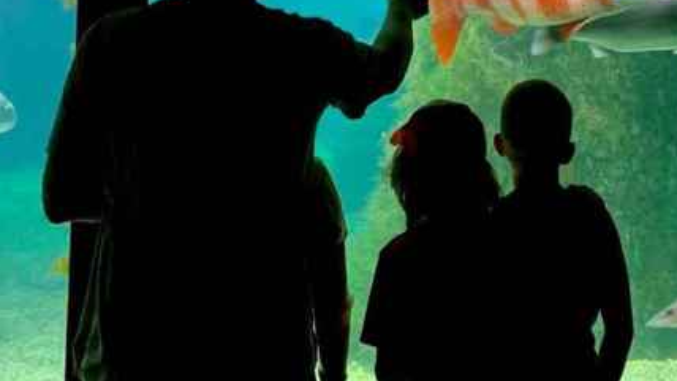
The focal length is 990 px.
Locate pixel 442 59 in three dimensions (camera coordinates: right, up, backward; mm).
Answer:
(295, 375, -2804)

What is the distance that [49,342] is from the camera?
13341mm

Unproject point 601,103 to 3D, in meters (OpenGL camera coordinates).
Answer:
(2.23, 0.74, -8.34)

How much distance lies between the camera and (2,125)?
24.4 feet

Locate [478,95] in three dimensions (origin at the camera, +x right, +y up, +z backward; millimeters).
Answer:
(1250, 851, -8808)

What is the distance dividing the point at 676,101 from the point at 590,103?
30.4 inches

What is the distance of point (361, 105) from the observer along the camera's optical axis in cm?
182

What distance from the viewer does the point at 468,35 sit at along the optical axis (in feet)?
28.3

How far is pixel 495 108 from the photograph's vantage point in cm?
897

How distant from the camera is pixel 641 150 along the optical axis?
27.2 ft

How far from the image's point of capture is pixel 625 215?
8332 mm

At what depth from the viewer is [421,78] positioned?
9037mm

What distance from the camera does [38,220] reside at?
76.6 feet
